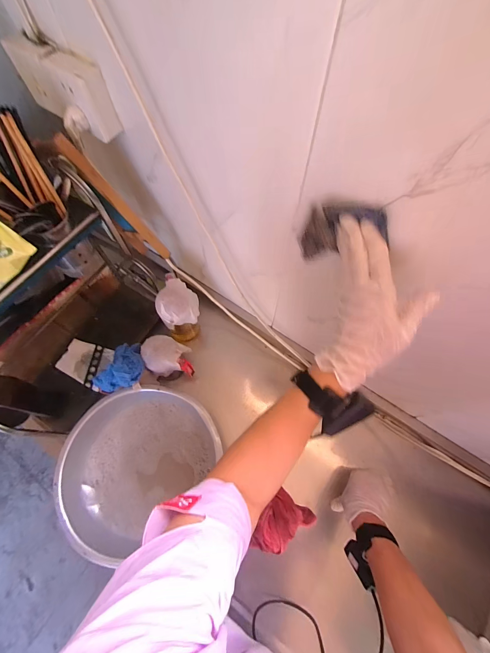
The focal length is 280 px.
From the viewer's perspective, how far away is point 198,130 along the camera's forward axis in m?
0.386

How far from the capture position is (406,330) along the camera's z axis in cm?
30.4

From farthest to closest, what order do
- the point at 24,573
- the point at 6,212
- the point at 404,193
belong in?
the point at 24,573 → the point at 6,212 → the point at 404,193

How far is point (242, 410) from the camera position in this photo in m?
0.767

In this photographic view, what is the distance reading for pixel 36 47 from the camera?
1.347ft

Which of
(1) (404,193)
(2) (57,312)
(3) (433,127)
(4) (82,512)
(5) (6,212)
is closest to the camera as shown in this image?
(3) (433,127)

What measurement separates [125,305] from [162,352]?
25.8 centimetres

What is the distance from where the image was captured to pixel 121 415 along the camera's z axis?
25.03 inches

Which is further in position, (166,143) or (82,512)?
(82,512)

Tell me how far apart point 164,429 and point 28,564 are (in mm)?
1196

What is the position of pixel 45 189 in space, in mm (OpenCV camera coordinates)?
(-310, -213, 433)

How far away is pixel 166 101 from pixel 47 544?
170.3 cm

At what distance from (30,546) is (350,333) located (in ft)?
5.513

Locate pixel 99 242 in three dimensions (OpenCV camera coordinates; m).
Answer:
(-0.349, -0.201, 0.667)

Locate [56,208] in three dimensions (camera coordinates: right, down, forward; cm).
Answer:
(-30.3, -19.0, 45.0)

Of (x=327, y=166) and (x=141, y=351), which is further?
(x=141, y=351)

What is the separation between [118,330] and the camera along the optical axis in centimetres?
76.5

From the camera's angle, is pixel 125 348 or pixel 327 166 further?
pixel 125 348

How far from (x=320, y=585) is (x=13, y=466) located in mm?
1472

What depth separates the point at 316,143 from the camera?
28.6 centimetres

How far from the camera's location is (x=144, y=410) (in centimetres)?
64.8

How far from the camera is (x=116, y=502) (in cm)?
60.1

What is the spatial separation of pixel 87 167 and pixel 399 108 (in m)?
0.459
